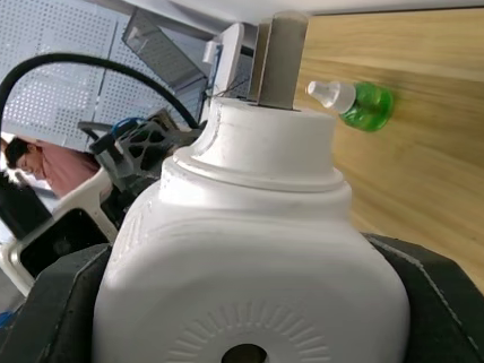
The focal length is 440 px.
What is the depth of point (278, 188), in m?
0.075
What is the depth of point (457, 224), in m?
0.323
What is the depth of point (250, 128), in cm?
7.5
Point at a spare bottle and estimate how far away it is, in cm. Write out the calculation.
Location: (354, 101)
Edges: (307, 87), (391, 115)
Apparent span = √((391 - 307)² + (115 - 87)²) = 89 px
Real span ≈ 8.4 cm
Distance = focal length · real span / apparent span = 440 · 8.4 / 89 = 41.5 cm
